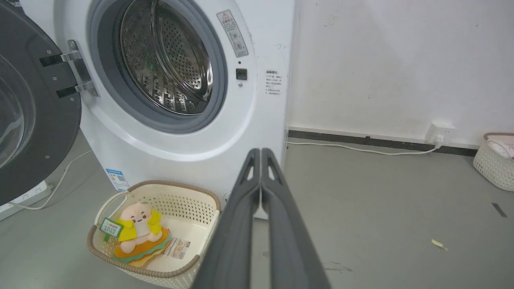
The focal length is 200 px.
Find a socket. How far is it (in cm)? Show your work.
Pixel: (439, 129)
Opposite edges: (428, 131), (453, 136)
Size in pixels = sqrt((453 - 428)^2 + (136 - 131)^2) = 25 px
Actual size ≈ 11.0 cm
Distance from the camera = focal length * actual size / size in pixels = 200 * 11.0 / 25 = 88.0 cm
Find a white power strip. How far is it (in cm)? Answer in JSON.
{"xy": [40, 192], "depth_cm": 74.2}
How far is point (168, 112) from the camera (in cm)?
54.8
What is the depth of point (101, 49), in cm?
44.7
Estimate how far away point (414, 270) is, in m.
0.52
